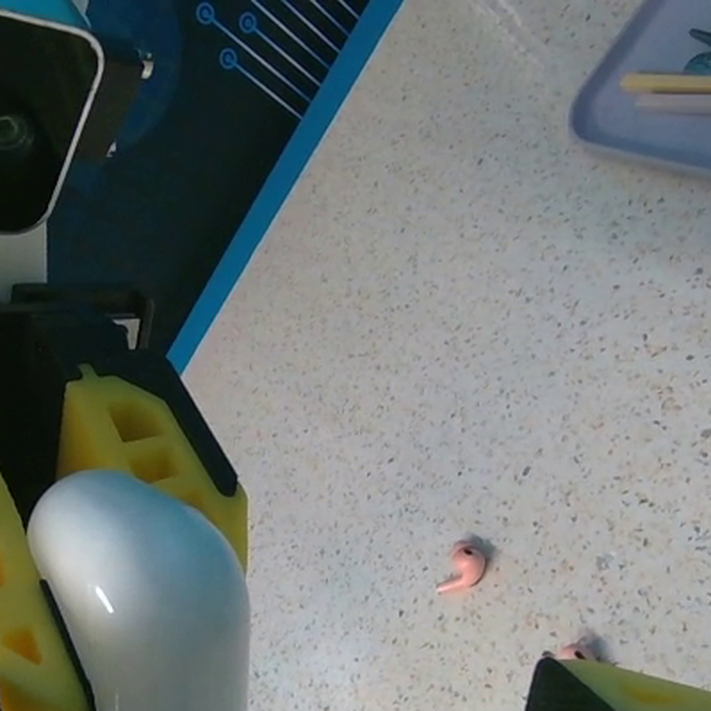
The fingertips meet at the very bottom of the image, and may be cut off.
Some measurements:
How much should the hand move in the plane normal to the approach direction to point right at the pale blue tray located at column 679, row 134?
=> Right: 22.0 cm, then up: 5.3 cm.
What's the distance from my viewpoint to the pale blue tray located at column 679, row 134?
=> 36.1 cm.
